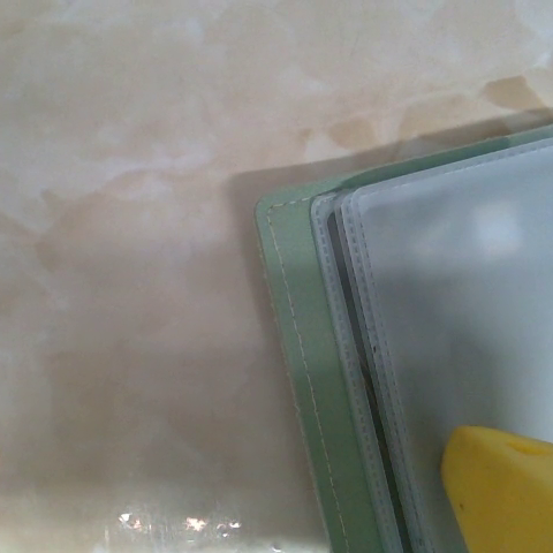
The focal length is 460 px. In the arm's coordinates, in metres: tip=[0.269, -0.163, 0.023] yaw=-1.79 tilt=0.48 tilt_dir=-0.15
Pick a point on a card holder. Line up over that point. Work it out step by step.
Card holder: pixel (301, 379)
Spot straight below the gripper: (221, 426)
Error right in the picture ~ 0.018 m
Error up in the picture ~ 0.012 m
Picture right, in the arm's axes = (cos(yaw), sin(yaw)) = (cos(-1.79), sin(-1.79)) = (-0.217, -0.976)
Picture up, in the arm's axes = (-sin(yaw), cos(yaw)) = (0.976, -0.217)
Move = error right * picture right + error up * picture up = 0.018 * (-0.217, -0.976) + 0.012 * (0.976, -0.217) = (0.008, -0.020) m
New position = tip + move = (0.269, -0.163) + (0.008, -0.020) = (0.277, -0.183) m
Distance to move = sqrt(0.008**2 + (-0.020)**2) = 0.022 m
Already lined up (within 0.02 m)? 0.022 >= 0.02, so no
